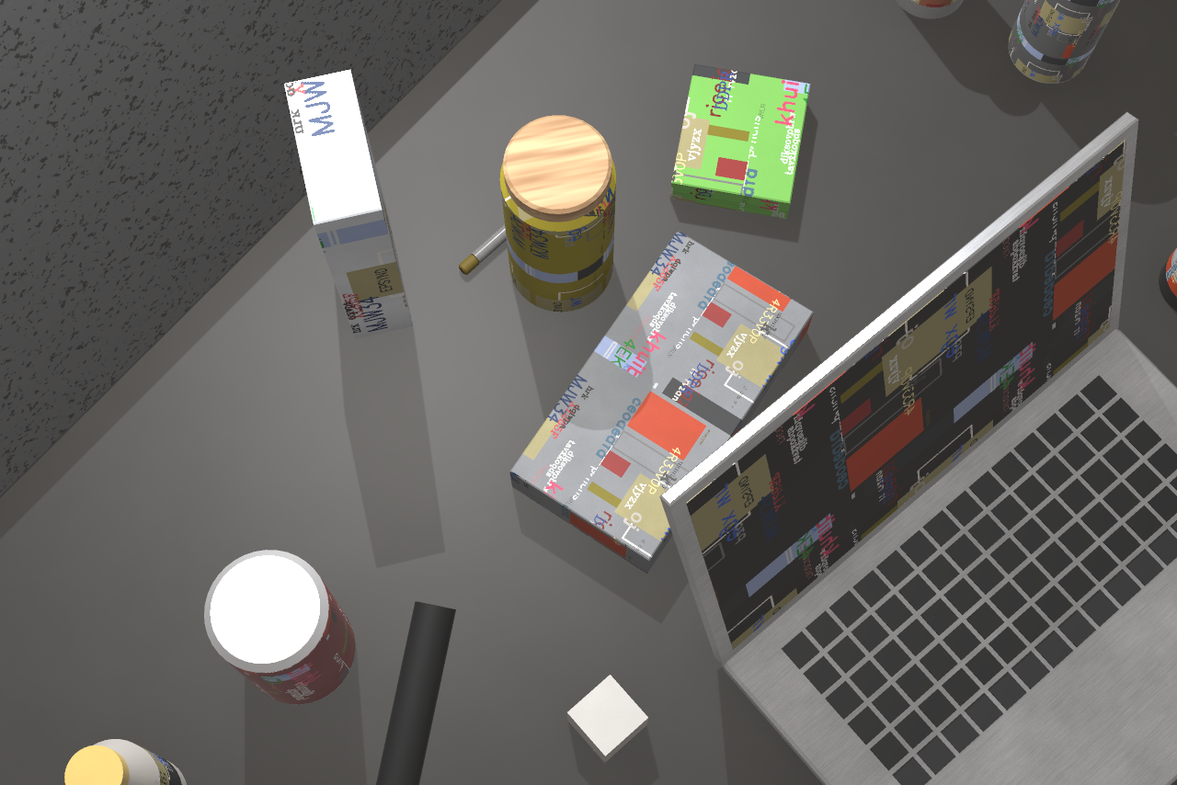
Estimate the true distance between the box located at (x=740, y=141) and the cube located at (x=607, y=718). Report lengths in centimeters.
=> Approximately 37.6 cm
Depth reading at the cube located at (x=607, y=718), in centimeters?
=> Approximately 100.7 cm
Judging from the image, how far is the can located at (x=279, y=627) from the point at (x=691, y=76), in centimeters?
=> Approximately 46.9 cm
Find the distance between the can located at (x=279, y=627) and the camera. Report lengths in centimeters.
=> Approximately 93.3 cm
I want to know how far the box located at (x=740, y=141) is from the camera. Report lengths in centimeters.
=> Approximately 112.9 cm
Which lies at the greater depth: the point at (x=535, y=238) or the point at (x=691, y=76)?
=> The point at (x=691, y=76)
